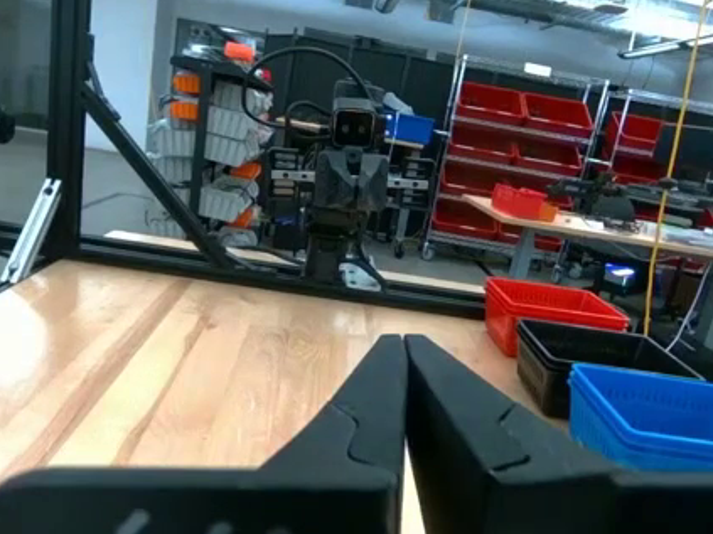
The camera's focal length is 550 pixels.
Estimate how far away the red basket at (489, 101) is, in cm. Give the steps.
Real size ≈ 49.2 cm
Opposite edges: (460, 98), (523, 109)
Size in the image = √((523 − 460)² + (109 − 98)²) = 64 px
Distance from the camera = focal length × real size / size in the image = 550 × 49.2 / 64 = 422.8 cm
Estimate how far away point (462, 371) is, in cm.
8.6
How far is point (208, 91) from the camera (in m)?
2.53
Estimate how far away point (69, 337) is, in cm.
52.4
